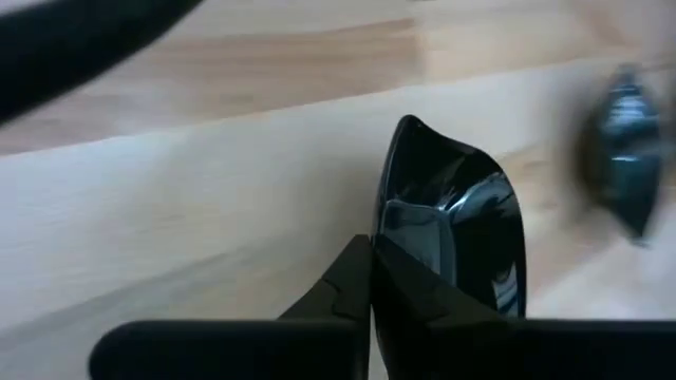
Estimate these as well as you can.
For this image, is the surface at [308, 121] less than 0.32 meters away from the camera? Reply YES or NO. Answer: YES.
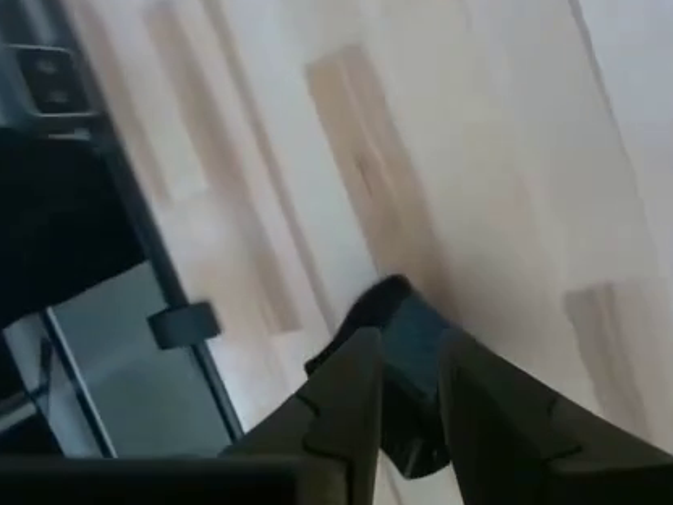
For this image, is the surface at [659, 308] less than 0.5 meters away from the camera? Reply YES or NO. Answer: YES.
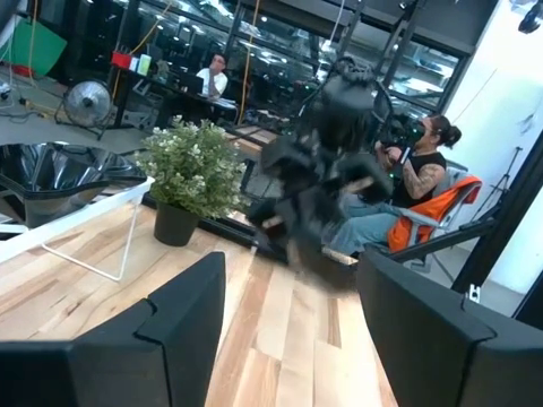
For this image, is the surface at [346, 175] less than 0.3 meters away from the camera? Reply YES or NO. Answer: NO.
